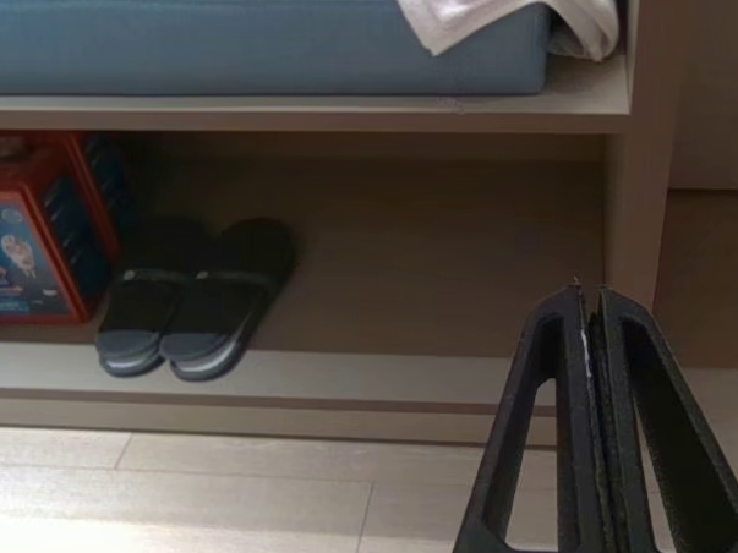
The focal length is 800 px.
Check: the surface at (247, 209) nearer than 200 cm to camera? Yep
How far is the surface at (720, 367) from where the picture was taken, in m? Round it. 0.94
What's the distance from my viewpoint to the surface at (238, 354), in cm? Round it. 98
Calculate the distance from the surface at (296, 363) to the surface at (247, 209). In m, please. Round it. 0.33
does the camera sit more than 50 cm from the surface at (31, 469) Yep
